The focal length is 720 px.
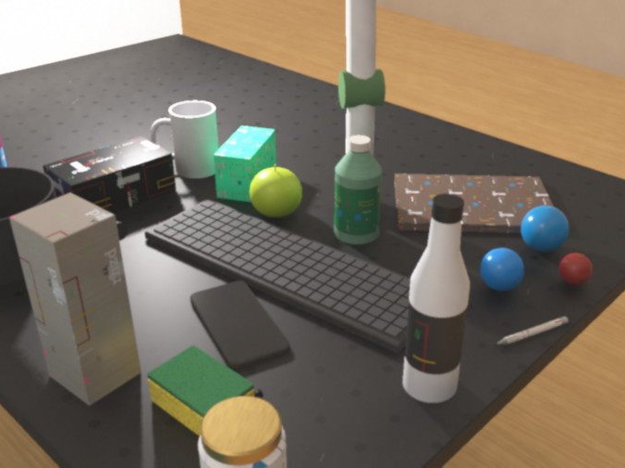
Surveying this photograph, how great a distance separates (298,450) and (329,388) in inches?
3.72

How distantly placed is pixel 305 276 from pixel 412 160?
439 millimetres

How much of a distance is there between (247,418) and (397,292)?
36.3 centimetres

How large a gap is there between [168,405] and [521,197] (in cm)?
67.0

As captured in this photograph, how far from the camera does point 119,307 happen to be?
0.765 m

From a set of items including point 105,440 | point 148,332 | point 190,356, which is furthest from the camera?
point 148,332

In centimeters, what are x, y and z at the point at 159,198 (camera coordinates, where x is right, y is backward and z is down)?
(-24.7, -118.5, -5.8)

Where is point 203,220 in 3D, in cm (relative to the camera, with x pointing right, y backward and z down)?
(-16.2, -108.7, -2.0)

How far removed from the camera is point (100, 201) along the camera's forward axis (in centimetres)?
112.0

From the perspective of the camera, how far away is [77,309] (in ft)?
2.374

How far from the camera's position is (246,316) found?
35.37 inches

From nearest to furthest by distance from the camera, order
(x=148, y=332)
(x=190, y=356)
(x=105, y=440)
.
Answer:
(x=105, y=440) < (x=190, y=356) < (x=148, y=332)

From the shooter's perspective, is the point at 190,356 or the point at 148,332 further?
the point at 148,332

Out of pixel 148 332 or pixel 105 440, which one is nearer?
pixel 105 440

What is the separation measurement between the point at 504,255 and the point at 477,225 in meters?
0.161

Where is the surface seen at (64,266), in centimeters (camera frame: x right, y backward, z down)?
(-23.3, -69.5, 3.1)

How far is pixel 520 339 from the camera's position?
86.1 cm

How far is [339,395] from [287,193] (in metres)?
0.386

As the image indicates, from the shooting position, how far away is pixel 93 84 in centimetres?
165.5

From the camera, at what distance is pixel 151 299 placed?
94.5cm

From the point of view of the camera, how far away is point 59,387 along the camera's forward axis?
0.805 m

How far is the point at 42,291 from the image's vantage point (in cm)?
73.8
